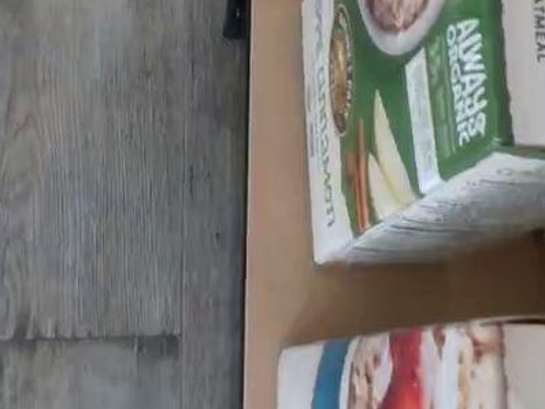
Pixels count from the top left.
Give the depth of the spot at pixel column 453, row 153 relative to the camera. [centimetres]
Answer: ~19.9cm
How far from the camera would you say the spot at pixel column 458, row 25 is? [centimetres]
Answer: ~19.5cm
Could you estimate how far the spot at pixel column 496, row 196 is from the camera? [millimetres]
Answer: ~219mm
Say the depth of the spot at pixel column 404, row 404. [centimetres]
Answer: ~20.9cm
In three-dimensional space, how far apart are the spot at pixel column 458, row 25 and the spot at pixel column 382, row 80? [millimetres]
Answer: ~60mm
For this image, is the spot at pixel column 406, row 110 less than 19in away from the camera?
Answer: yep
